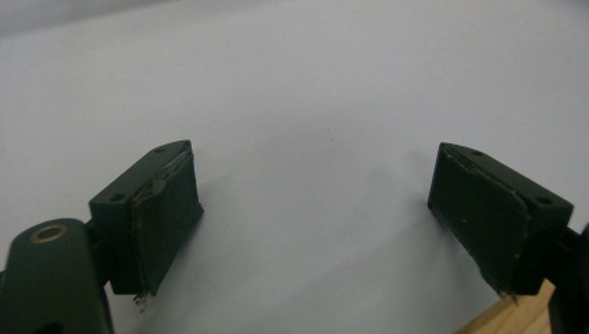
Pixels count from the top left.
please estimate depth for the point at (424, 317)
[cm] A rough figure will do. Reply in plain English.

The depth is 9 cm.

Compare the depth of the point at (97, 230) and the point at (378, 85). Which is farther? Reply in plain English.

It would be the point at (378, 85).

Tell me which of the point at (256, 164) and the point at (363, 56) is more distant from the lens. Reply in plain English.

The point at (363, 56) is deeper.

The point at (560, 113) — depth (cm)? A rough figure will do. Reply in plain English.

It's roughly 13 cm from the lens.

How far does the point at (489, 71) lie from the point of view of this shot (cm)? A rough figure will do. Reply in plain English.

Looks like 15 cm.

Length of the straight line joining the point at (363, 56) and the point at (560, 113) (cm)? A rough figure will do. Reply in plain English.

About 9 cm apart.

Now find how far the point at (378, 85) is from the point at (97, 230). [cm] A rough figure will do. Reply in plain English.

It's about 12 cm.

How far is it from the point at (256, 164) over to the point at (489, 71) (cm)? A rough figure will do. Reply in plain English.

Best guess: 12 cm.

